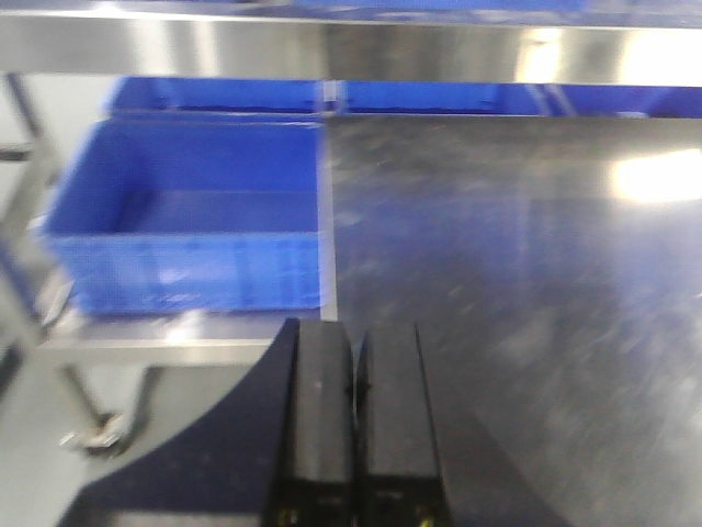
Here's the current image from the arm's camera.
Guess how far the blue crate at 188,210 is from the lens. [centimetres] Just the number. 108.9
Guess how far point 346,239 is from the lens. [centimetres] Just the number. 43.4
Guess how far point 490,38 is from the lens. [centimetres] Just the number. 50.8
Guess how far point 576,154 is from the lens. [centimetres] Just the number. 53.1
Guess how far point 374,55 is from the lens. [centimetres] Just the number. 51.5
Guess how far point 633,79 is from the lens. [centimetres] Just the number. 54.4
